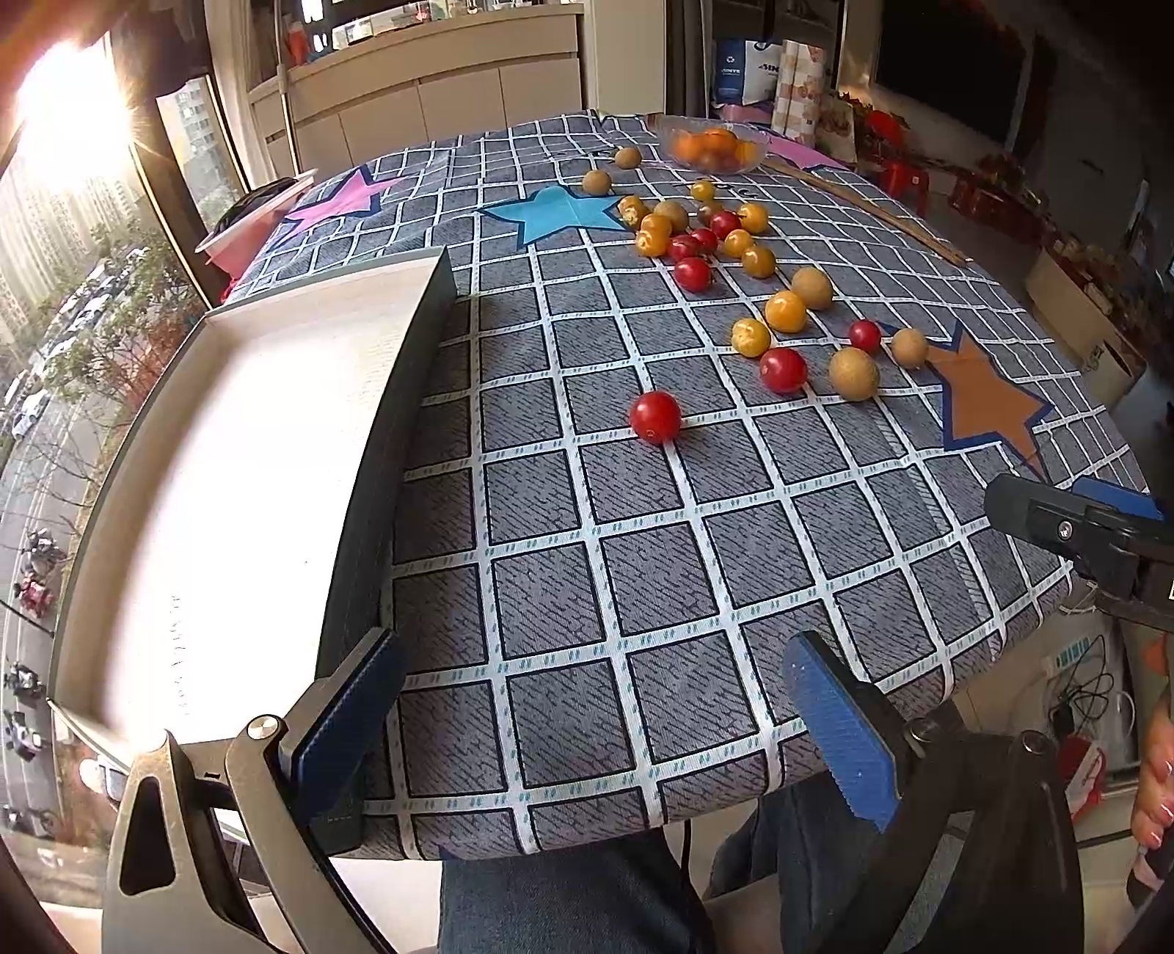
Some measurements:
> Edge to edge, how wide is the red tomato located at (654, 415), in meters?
Looks like 0.021 m.
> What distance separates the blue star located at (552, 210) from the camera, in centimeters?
Roughly 31.9 cm from the viewpoint.
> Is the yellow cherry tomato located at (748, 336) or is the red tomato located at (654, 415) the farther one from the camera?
The yellow cherry tomato.
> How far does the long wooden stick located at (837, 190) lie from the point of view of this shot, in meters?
0.358 m, roughly.
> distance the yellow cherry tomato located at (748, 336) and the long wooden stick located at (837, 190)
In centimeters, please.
Straight line: 36.3 cm.
